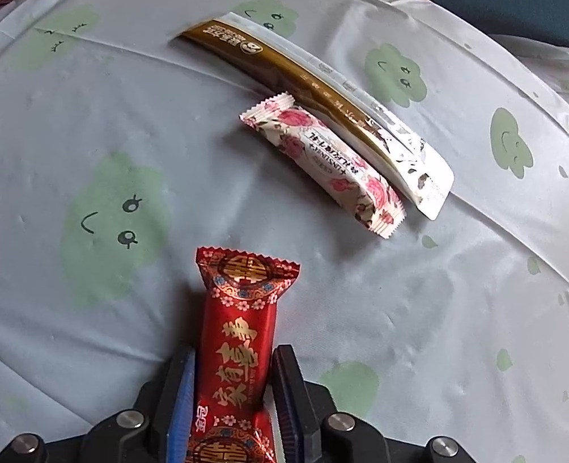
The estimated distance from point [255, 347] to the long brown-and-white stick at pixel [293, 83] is 12.8 cm.
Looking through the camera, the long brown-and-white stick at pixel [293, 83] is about 16.7 cm away.
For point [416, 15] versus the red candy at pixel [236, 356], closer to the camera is the red candy at pixel [236, 356].
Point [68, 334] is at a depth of 10.6 cm.
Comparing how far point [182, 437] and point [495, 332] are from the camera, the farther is point [495, 332].
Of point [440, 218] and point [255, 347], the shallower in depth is point [255, 347].
